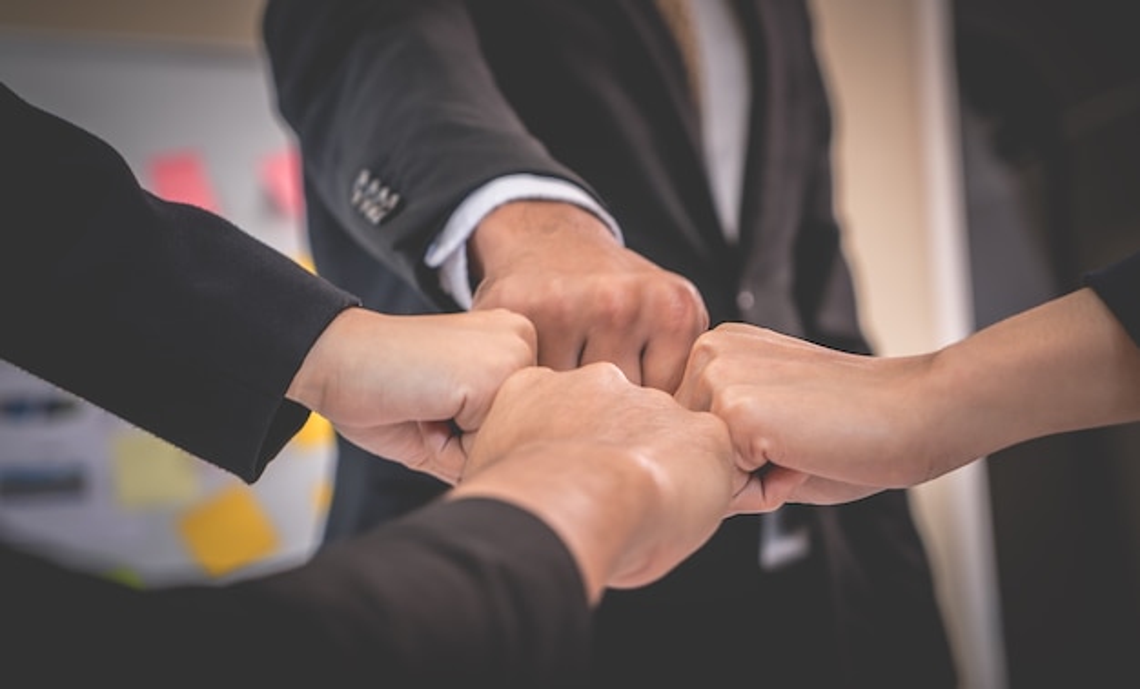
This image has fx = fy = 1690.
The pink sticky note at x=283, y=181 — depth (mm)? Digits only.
1600
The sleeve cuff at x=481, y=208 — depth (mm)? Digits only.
843
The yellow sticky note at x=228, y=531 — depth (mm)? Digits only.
1543
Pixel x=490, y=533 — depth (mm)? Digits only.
548
